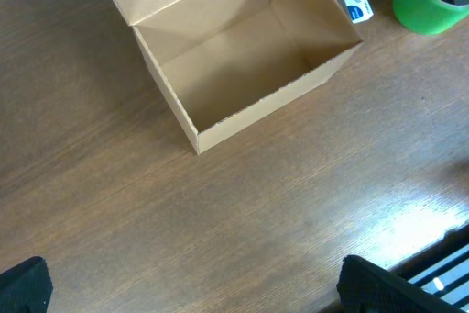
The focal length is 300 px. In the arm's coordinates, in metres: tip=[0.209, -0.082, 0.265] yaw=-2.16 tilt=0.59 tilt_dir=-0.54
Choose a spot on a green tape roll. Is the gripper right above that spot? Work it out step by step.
Green tape roll: pixel (429, 16)
Where the gripper would land: (204, 223)
Error right in the picture: about 0.276 m
Error up in the picture: about 0.256 m
Picture right, in the arm's axes = (cos(yaw), sin(yaw)) = (cos(-2.16), sin(-2.16)) = (-0.556, -0.831)
Picture up, in the arm's axes = (-sin(yaw), cos(yaw)) = (0.831, -0.556)
Move = error right * picture right + error up * picture up = 0.276 * (-0.556, -0.831) + 0.256 * (0.831, -0.556) = (0.059, -0.372) m
New position = tip + move = (0.209, -0.082) + (0.059, -0.372) = (0.268, -0.454) m
Distance to move = sqrt(0.059^2 + (-0.372)^2) = 0.377 m
Lined up (within 0.02 m)? 0.377 >= 0.02, so no
